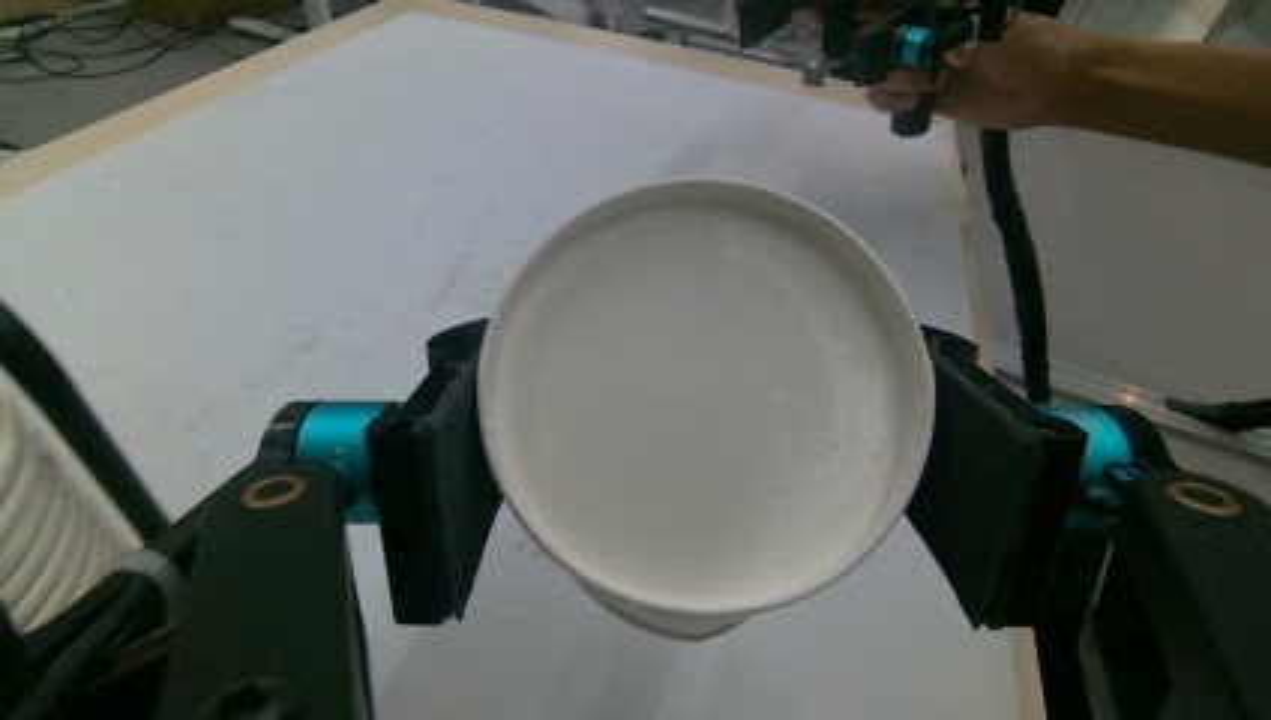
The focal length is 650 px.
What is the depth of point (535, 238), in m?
0.360
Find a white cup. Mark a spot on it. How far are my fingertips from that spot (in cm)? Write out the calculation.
Where the fingertips would meet: pixel (691, 402), depth ≈ 11.4 cm
White cup: pixel (702, 382), depth ≈ 8.4 cm
Forward = object depth − fingertip depth = 8.4 − 11.4 = -3.0 cm
Right of the fingertips ≈ -0.1 cm
Down from the fingertips ≈ -0.5 cm
Straight-line distance = √(forward² + right² + down²) = √((-3.0)² + (-0.1)² + (-0.5)²) = 3.0 cm
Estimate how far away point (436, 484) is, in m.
0.075
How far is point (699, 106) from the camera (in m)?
0.519
